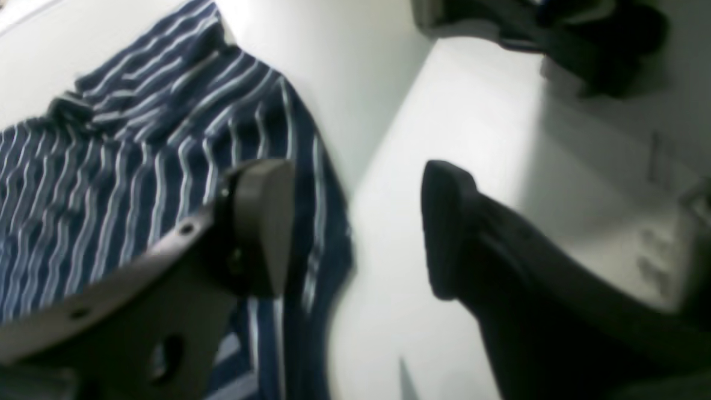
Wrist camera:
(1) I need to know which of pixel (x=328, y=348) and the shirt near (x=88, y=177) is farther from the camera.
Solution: The shirt near (x=88, y=177).
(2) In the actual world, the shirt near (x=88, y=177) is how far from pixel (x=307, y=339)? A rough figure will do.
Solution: 287mm.
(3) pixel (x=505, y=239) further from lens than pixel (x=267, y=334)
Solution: No.
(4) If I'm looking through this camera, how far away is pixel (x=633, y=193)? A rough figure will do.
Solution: 189mm.
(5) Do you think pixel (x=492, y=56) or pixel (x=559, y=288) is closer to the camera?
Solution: Pixel (x=559, y=288).
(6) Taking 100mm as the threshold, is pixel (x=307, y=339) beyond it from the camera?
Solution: Yes.
